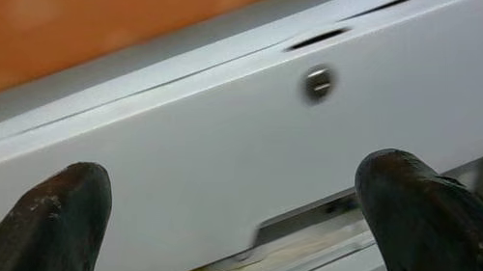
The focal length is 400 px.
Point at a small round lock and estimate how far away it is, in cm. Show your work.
Pixel: (318, 82)
Edges: (305, 93), (332, 74)
Size in pixels = √((332 - 305)² + (93 - 74)²) = 33 px
Physical size ≈ 1.9 cm
Depth = focal length · physical size / size in pixels = 400 · 1.9 / 33 = 23.0 cm
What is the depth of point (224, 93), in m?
0.219
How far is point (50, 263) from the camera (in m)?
0.066
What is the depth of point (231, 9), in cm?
20.7
